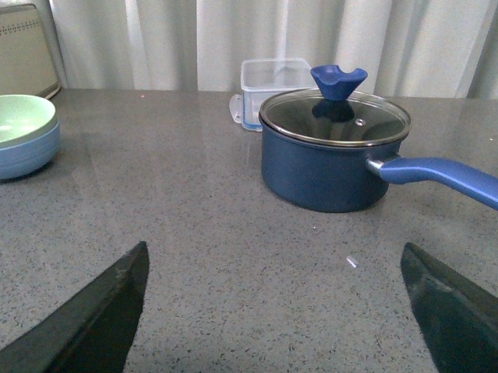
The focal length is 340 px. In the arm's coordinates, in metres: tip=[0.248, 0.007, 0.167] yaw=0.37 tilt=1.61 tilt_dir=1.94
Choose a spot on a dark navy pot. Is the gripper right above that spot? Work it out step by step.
Dark navy pot: pixel (333, 152)
Spot straight below the gripper: below the picture
Gap right in the picture: about 0.080 m
Gap up in the picture: about 0.224 m
Picture right, in the arm's axes = (cos(yaw), sin(yaw)) = (cos(0.37), sin(0.37)) = (0.932, 0.362)
Picture up, in the arm's axes = (-sin(yaw), cos(yaw)) = (-0.362, 0.932)
Move = gap right * picture right + gap up * picture up = 0.080 * (0.932, 0.362) + 0.224 * (-0.362, 0.932) = (-0.007, 0.238) m
Target = tip + move = (0.248, 0.007) + (-0.007, 0.238) = (0.241, 0.245) m
Distance to move = sqrt((-0.007)^2 + 0.238^2) = 0.238 m
Lined up (within 0.02 m)? 0.238 >= 0.02, so no
